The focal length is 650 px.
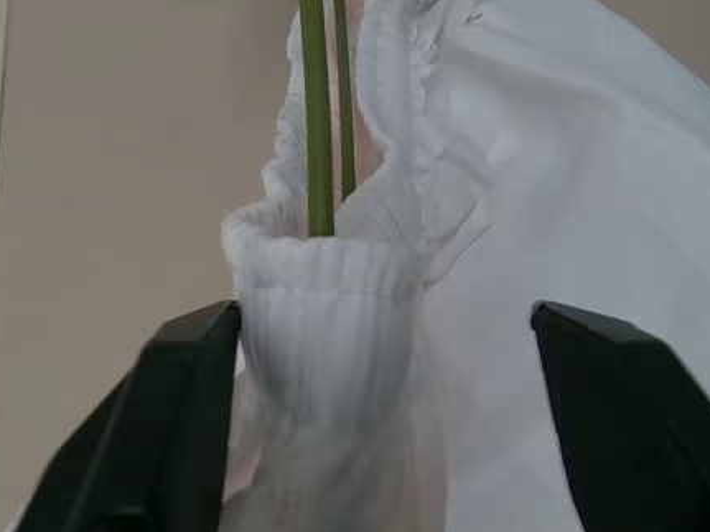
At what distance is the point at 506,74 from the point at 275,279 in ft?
0.570

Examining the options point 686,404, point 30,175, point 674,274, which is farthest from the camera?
point 30,175

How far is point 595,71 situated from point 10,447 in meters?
0.251

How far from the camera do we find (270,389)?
0.308 feet

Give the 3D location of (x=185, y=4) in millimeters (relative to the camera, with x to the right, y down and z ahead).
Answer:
(-79, -122, 302)

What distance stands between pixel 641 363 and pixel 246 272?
0.174ft

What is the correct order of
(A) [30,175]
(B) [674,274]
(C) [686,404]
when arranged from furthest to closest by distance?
(A) [30,175]
(B) [674,274]
(C) [686,404]

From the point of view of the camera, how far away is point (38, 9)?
0.326 meters

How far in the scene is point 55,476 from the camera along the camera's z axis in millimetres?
63

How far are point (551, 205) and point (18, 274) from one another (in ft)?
0.691

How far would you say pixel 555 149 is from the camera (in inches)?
9.07

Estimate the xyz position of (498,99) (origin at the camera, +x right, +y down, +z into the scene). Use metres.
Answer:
(0.051, -0.059, 0.236)

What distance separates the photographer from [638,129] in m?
0.224

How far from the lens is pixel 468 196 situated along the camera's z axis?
23.4cm

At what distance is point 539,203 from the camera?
8.98 inches

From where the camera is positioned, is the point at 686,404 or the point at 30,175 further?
the point at 30,175

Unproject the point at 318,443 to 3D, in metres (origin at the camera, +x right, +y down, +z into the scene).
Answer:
(-0.006, 0.027, 0.098)

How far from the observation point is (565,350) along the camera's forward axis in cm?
9.6

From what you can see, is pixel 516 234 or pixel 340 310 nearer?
pixel 340 310

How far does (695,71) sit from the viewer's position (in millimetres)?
233

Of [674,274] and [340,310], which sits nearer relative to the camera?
[340,310]

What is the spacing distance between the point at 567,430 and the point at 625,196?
147 millimetres

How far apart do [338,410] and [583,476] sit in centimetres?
3.5
